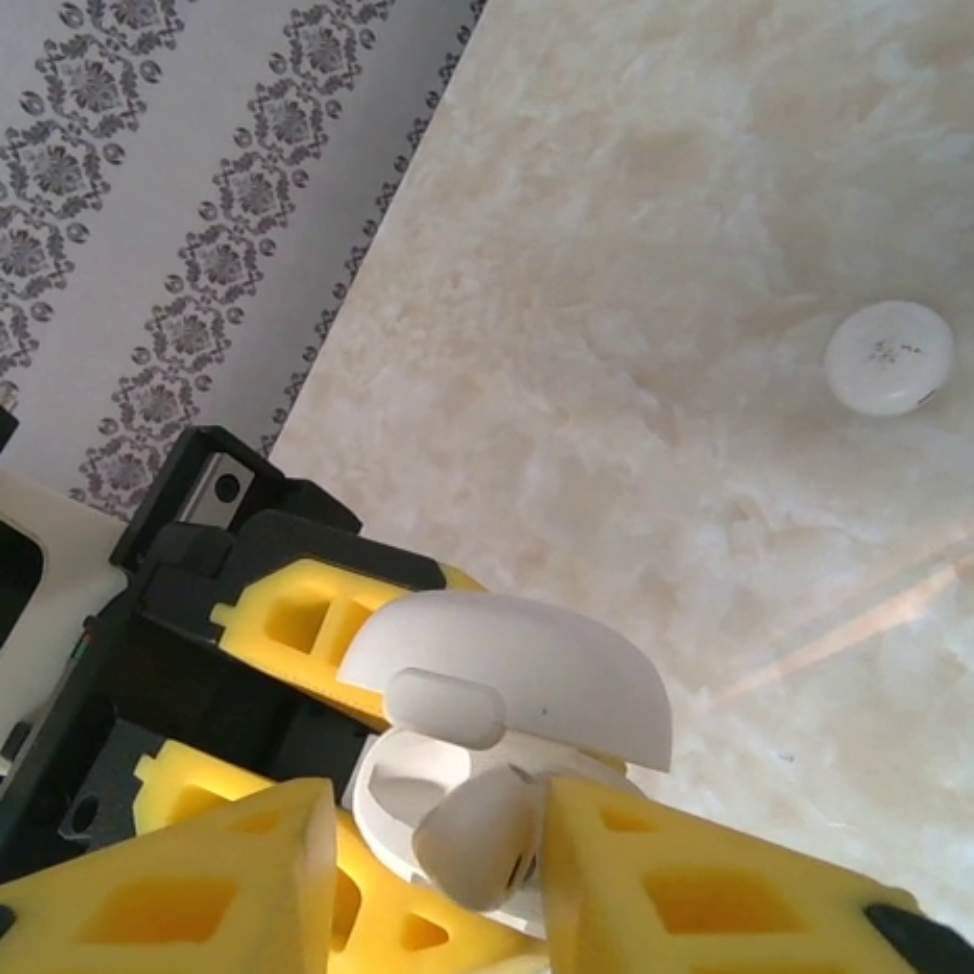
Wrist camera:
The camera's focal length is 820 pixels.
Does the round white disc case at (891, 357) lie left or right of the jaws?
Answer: right
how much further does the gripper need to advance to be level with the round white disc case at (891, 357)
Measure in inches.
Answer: ~10.2 in
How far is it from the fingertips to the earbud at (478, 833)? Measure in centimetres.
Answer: ~0.6 cm
